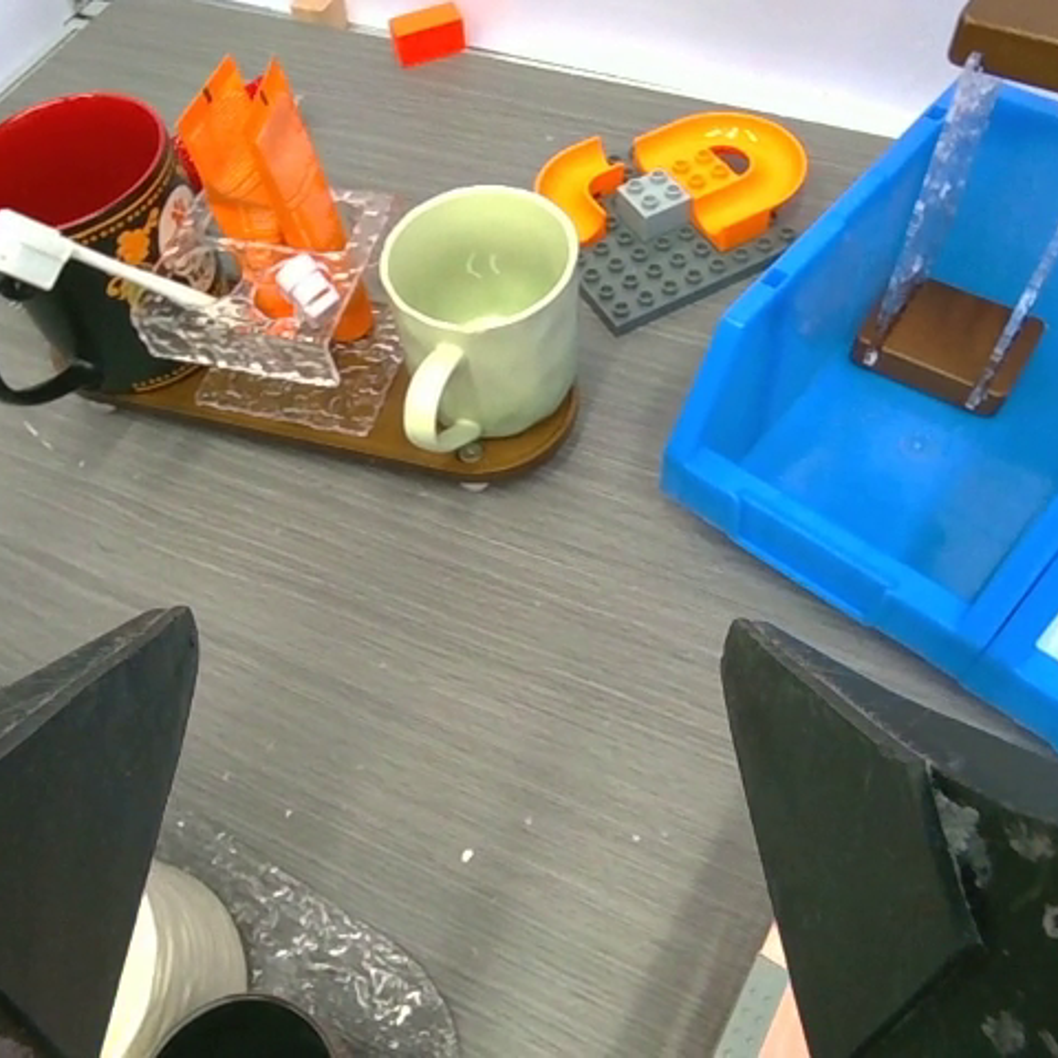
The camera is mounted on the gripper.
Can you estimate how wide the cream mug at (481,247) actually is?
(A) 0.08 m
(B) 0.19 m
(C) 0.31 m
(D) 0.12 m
(A) 0.08 m
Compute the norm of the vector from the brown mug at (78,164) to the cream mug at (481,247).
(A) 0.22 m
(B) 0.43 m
(A) 0.22 m
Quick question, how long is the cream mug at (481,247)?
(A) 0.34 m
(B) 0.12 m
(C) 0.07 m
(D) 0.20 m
(B) 0.12 m
